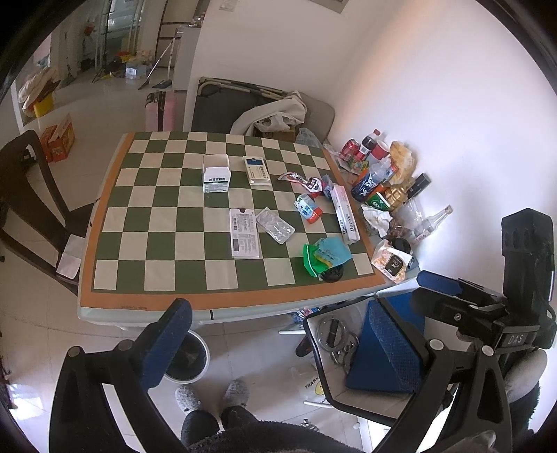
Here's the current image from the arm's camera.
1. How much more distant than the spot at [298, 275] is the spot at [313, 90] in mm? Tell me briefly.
668mm.
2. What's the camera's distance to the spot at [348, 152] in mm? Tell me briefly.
About 938mm from the camera.
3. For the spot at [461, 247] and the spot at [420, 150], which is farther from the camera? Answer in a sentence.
It would be the spot at [420, 150].
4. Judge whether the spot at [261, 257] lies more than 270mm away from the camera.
yes
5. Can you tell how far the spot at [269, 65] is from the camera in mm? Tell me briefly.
Estimated at 1049mm.
